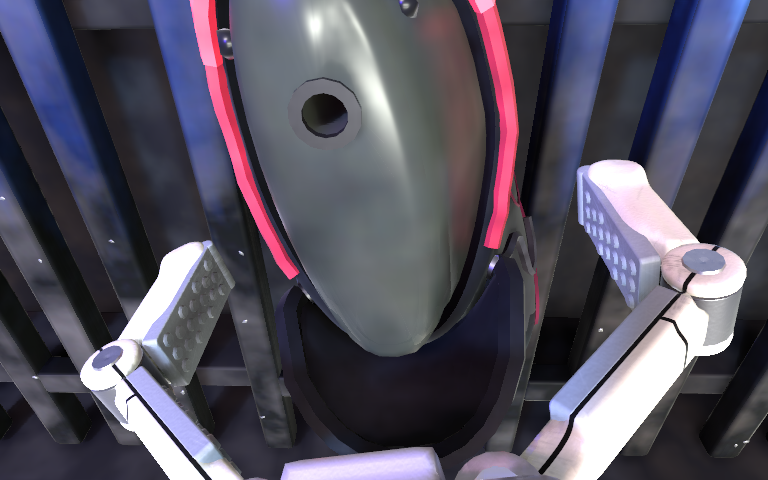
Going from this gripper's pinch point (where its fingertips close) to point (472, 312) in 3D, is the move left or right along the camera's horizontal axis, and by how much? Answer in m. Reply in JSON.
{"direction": "right", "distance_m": 0.020}

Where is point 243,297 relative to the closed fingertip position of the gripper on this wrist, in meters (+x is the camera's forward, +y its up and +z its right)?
(0.098, -0.029, -0.065)

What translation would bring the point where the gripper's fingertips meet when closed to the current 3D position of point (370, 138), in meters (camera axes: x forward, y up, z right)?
(-0.051, 0.013, -0.004)

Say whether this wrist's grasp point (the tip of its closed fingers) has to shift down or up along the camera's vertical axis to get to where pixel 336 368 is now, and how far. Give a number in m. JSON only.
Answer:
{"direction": "down", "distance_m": 0.035}

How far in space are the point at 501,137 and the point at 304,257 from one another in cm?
5.2

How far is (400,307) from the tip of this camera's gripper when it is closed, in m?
0.035

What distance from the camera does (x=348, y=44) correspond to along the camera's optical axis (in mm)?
70

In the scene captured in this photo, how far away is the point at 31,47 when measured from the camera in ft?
0.540

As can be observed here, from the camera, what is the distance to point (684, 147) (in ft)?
0.583

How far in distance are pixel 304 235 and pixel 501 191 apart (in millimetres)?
47

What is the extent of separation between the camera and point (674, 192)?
189 millimetres

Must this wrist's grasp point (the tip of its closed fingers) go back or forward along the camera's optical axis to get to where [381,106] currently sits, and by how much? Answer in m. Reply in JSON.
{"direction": "back", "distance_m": 0.054}

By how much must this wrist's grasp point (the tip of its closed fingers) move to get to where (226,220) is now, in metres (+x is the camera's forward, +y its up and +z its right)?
(0.073, 0.005, -0.065)

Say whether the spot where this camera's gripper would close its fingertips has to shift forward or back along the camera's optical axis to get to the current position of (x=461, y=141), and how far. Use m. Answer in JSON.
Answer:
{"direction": "back", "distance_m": 0.030}

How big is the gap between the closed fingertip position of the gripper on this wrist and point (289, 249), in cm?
2.7

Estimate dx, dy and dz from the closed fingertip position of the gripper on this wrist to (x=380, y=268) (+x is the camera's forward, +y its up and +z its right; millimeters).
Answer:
(-36, -9, -2)

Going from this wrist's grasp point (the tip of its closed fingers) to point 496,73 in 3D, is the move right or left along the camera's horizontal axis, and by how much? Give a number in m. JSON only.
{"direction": "right", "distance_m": 0.022}

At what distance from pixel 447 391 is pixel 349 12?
86 millimetres

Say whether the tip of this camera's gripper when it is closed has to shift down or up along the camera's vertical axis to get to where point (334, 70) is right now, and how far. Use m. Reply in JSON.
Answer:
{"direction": "up", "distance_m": 0.021}

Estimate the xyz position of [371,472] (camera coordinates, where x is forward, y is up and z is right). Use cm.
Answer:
(6.2, -2.9, -0.2)
